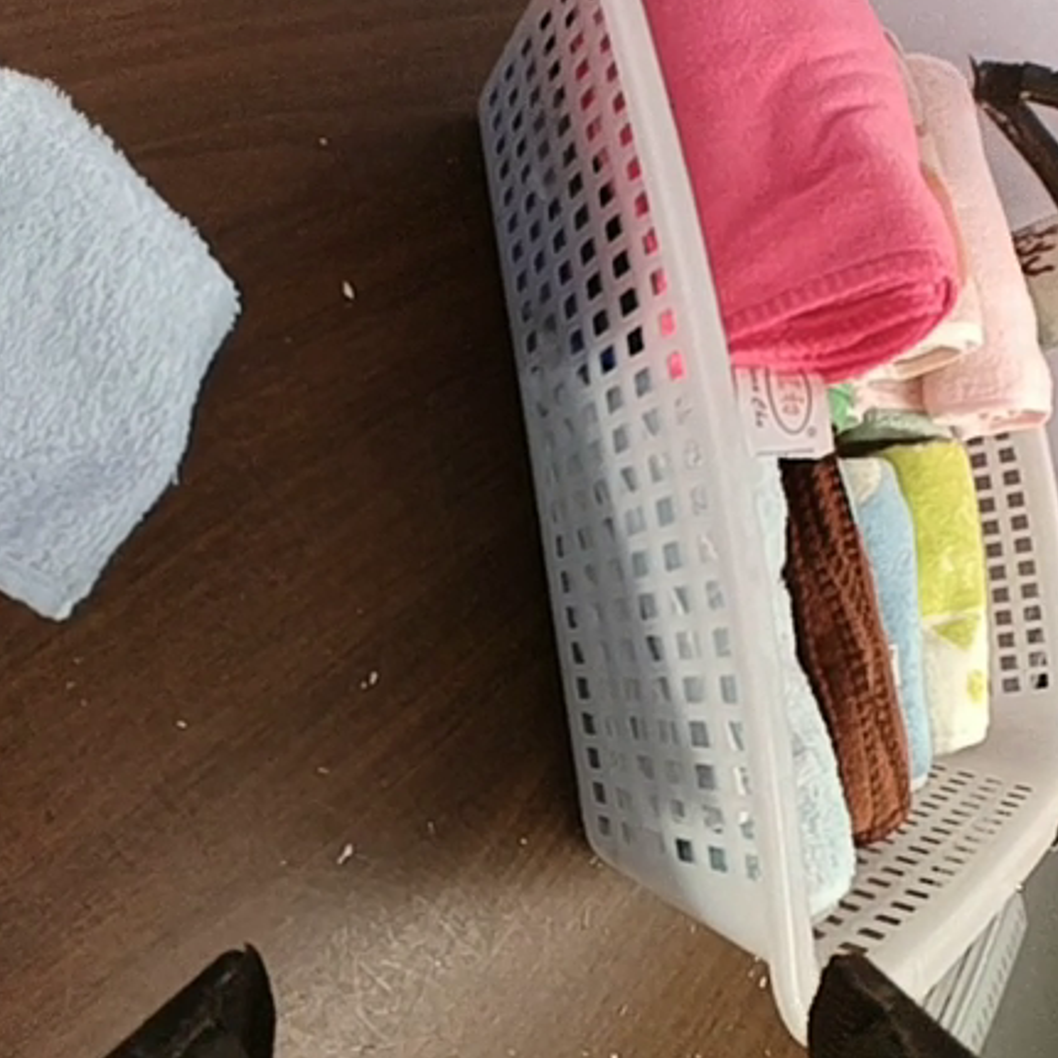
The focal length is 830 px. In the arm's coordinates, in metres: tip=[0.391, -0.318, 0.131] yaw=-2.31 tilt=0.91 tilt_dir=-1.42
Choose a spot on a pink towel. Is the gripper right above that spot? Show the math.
Pink towel: at (992, 392)
Going straight down, the gripper lands at: (235, 882)
Offset right in the image ~ 0.231 m
Offset up in the image ~ 0.165 m
Image right, in the arm's axes = (cos(yaw), sin(yaw)) = (cos(-2.31), sin(-2.31)) = (-0.674, -0.739)
Image up, in the arm's axes = (-sin(yaw), cos(yaw)) = (0.739, -0.674)
Move = offset right * image right + offset up * image up = 0.231 * (-0.674, -0.739) + 0.165 * (0.739, -0.674) = (-0.034, -0.282) m
New position = tip + move = (0.391, -0.318) + (-0.034, -0.282) = (0.357, -0.600) m
Distance to move = sqrt((-0.034)**2 + (-0.282)**2) = 0.284 m
Lined up (within 0.02 m)? 0.284 >= 0.02, so no
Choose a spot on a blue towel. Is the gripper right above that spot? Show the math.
Blue towel: at (884, 515)
Going straight down, the gripper lands at: (235, 882)
Offset right in the image ~ 0.210 m
Offset up in the image ~ 0.121 m
Image right, in the arm's axes = (cos(yaw), sin(yaw)) = (cos(-2.31), sin(-2.31)) = (-0.674, -0.739)
Image up, in the arm's axes = (-sin(yaw), cos(yaw)) = (0.739, -0.674)
Move = offset right * image right + offset up * image up = 0.210 * (-0.674, -0.739) + 0.121 * (0.739, -0.674) = (-0.052, -0.237) m
New position = tip + move = (0.391, -0.318) + (-0.052, -0.237) = (0.339, -0.555) m
Distance to move = sqrt((-0.052)**2 + (-0.237)**2) = 0.243 m
Lined up (within 0.02 m)? 0.243 >= 0.02, so no
